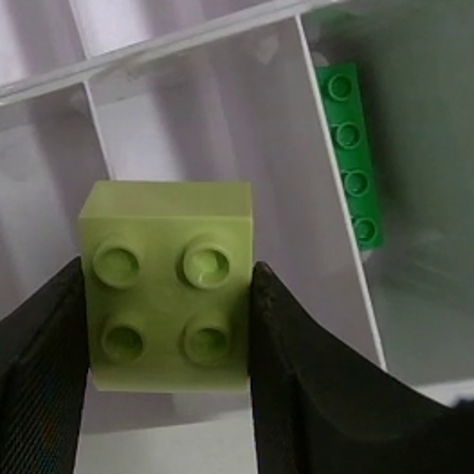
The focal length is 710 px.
Q: Teleop here, how wide is the green brick at [166, 247] so I can set the jaws? Roughly is fine. Tell me briefly.
A: Maybe 0.03m.
